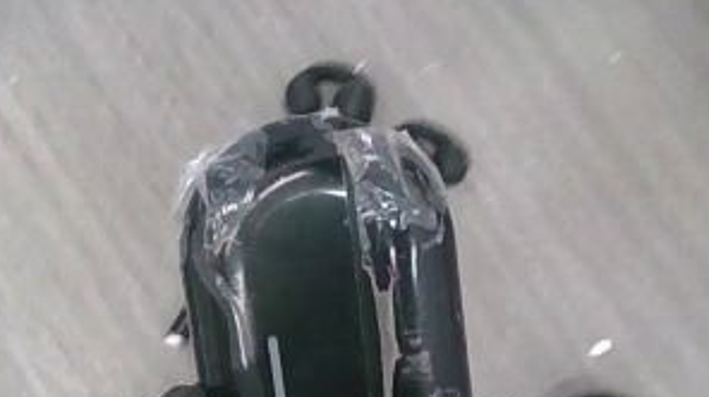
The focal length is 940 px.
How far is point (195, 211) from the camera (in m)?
0.13
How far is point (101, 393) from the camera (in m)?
0.26
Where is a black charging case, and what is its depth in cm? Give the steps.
Location: (317, 226)
Edges: (195, 357), (464, 327)
Apparent span = sqrt((464 - 195)^2 + (357 - 327)^2) = 271 px
True span: about 3.8 cm
Depth = focal length * true span / apparent span = 940 * 3.8 / 271 = 13.2 cm
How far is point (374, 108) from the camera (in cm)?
28.6
